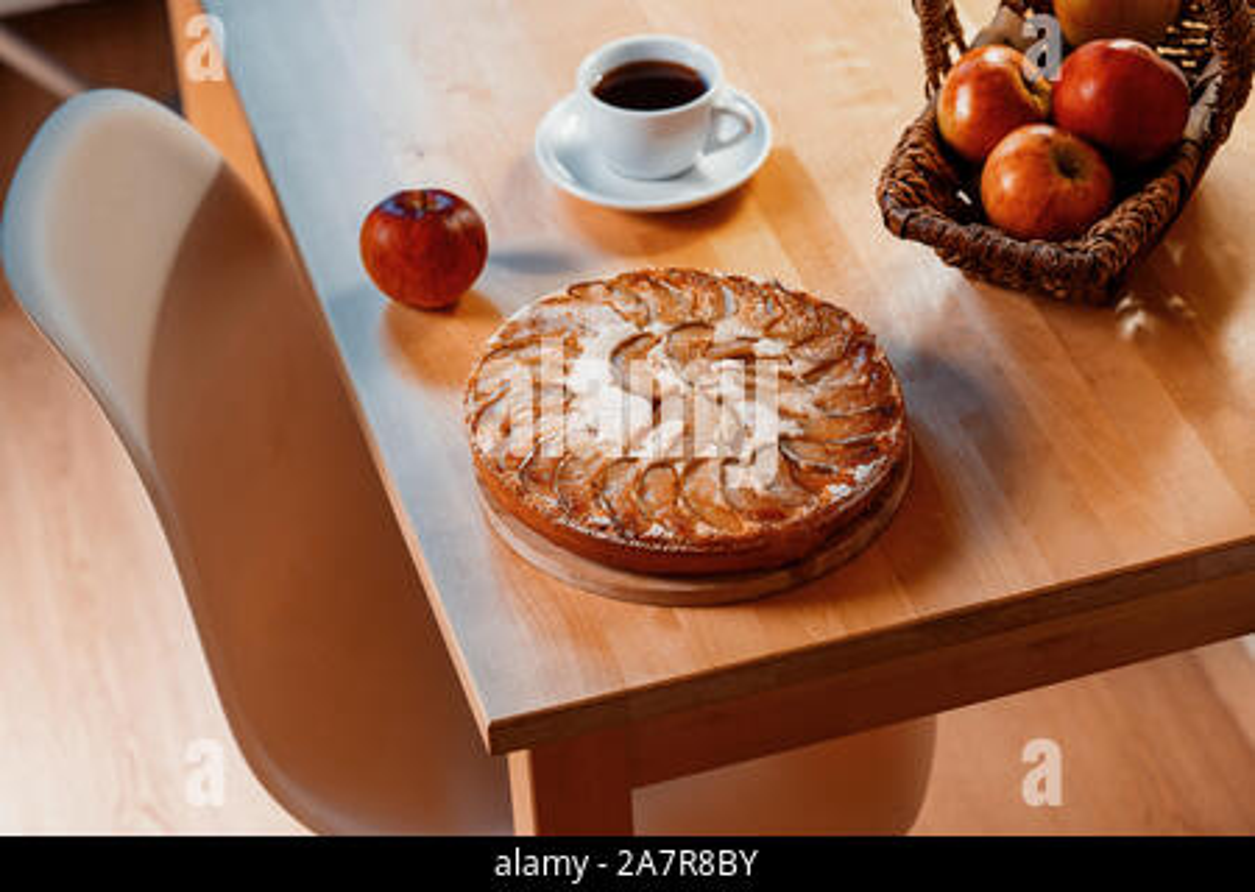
the apple pie observed depth - 4.1 ft
nearest pick (the white saucer, the table leg at x=573, y=787) - the table leg
the red apple at x=1122, y=98 observed depth - 4.3 ft
Euclidean distance the apple pie at x=684, y=422 to the table leg at x=573, y=787 - 0.7 ft
